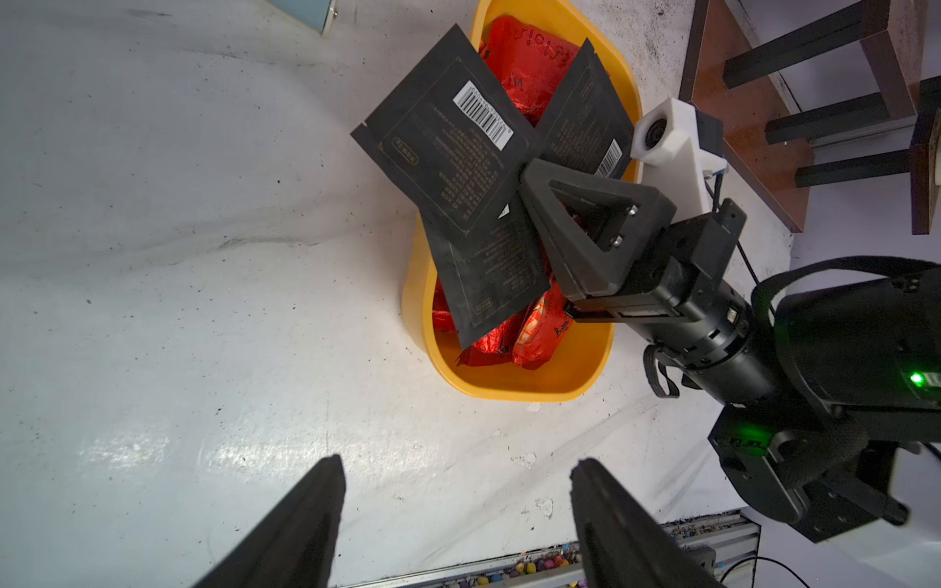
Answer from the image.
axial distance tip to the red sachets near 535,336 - 136 millimetres
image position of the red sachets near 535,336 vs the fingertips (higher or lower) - higher
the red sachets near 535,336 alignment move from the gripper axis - 52 millimetres right, 48 millimetres down
